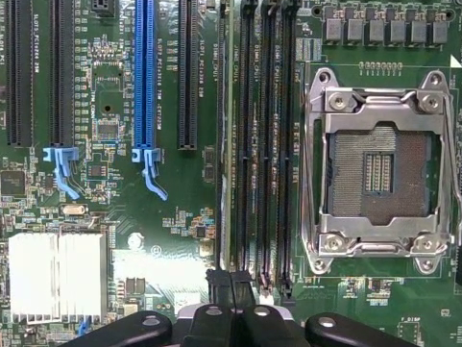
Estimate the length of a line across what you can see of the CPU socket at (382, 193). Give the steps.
Physical span ≈ 8.3 cm
Edge pixels: (382, 255), (383, 88)
Span in the image = sqrt((383 - 382)^2 + (255 - 88)^2) = 167 px
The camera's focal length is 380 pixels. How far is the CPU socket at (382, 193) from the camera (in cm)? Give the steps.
Distance from the camera = focal length * physical span / span in the image = 380 * 8.3 / 167 = 18.9 cm
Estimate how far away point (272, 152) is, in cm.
18.8
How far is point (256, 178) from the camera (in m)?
0.189
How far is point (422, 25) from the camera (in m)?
0.182
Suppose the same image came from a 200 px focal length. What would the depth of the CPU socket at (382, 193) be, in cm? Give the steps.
Distance from the camera = focal length * physical span / span in the image = 200 * 8.3 / 167 = 9.9 cm
